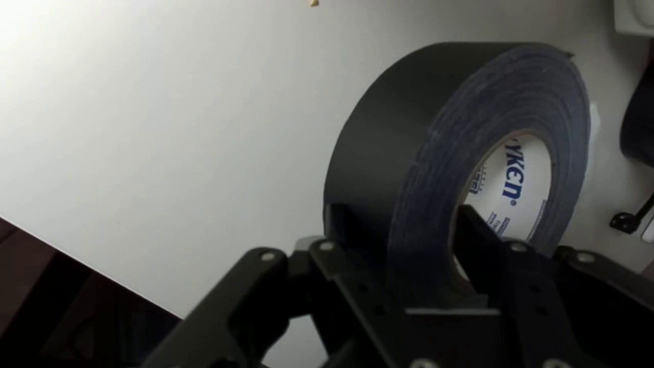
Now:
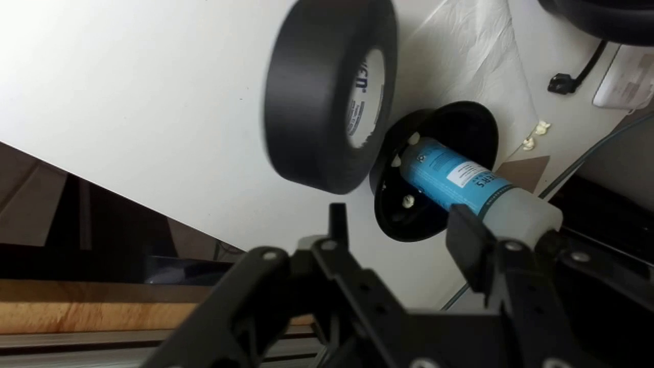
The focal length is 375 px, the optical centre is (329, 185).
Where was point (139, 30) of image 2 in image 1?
[279, 156]
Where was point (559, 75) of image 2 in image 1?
[624, 214]
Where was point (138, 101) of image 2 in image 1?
[253, 226]
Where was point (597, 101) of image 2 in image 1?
[646, 237]
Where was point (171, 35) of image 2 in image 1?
[307, 163]
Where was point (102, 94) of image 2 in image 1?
[220, 219]
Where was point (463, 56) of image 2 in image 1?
hidden
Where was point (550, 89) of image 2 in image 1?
[612, 225]
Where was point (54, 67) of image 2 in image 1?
[184, 189]
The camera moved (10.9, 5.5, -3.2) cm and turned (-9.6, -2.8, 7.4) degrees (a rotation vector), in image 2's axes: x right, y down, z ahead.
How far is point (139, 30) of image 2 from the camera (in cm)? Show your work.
Match in image 1: (279, 156)
Lens distortion: small
With the camera's turn undone = (279, 156) rotated by (9.6, 2.8, -7.4) degrees = (289, 98)
Disparity in x = 289 - 139 = 150 px
Pixels from centre = 289 - 329 = -40 px
Depth = (focal length * move right - pixels from centre * move ahead) / disparity = (375 * 10.9 - (-40) * (-3.2)) / 150 = (4087.5 - 128) / 150 = 3959.5 / 150 = 26.4 cm
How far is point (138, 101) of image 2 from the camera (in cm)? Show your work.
Match in image 1: (253, 226)
Lens distortion: small
With the camera's turn undone = (253, 226) rotated by (9.6, 2.8, -7.4) degrees = (274, 171)
Disparity in x = 274 - 138 = 136 px
Pixels from centre = 274 - 329 = -55 px
Depth = (focal length * move right - pixels from centre * move ahead) / disparity = (375 * 10.9 - (-55) * (-3.2)) / 136 = (4087.5 - 176) / 136 = 3911.5 / 136 = 28.8 cm
